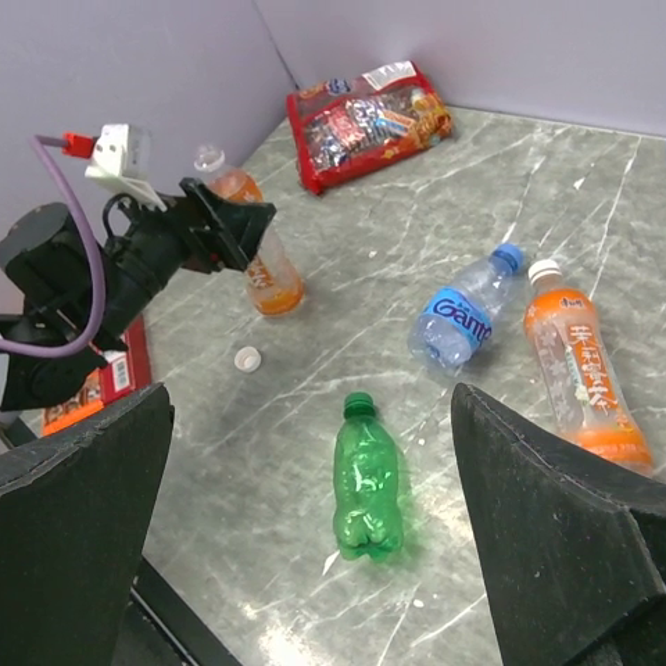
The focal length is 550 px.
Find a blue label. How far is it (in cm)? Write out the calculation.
Position in the image: (448, 304)
Edge pixels: (434, 297), (488, 336)
Size in the image = sqrt((488 - 434)**2 + (336 - 297)**2) = 67 px
True size ~ 6.5 cm
Distance from the camera = focal length * true size / size in the image = 550 * 6.5 / 67 = 53.4 cm
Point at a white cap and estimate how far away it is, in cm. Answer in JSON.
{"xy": [249, 360], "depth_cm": 65.8}
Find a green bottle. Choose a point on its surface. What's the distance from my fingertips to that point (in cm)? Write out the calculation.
Where the fingertips would meet: at (308, 397), depth ~ 14.9 cm
Green bottle: at (368, 527), depth ~ 44.2 cm
Ahead = object depth - fingertip depth = 44.2 - 14.9 = 29.3 cm
Right of the fingertips ~ 3.8 cm
Down from the fingertips ~ 14.2 cm
Total distance = sqrt(ahead**2 + right**2 + down**2) = sqrt(29.3**2 + 3.8**2 + 14.2**2) = 32.8 cm
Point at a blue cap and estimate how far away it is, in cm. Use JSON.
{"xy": [509, 253], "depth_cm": 57.4}
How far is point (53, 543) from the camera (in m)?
0.087
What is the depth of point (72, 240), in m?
0.411
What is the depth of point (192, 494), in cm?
58.8
